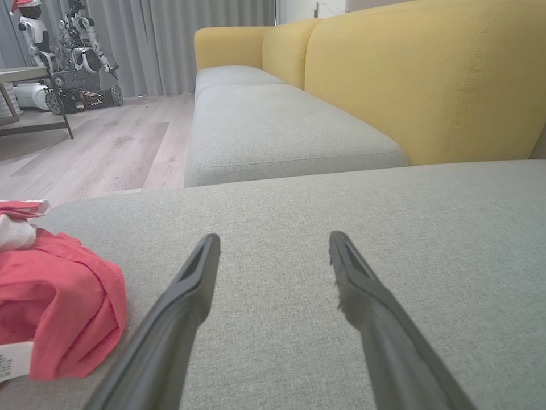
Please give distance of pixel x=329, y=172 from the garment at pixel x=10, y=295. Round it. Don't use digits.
Sixty-one centimetres.
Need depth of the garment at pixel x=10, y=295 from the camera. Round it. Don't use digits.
Fourteen centimetres.
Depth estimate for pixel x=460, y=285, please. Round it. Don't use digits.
Twenty-four centimetres.
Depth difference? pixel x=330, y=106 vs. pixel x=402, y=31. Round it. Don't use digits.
Twenty-five centimetres.
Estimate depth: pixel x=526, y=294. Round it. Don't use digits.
Twenty-three centimetres.
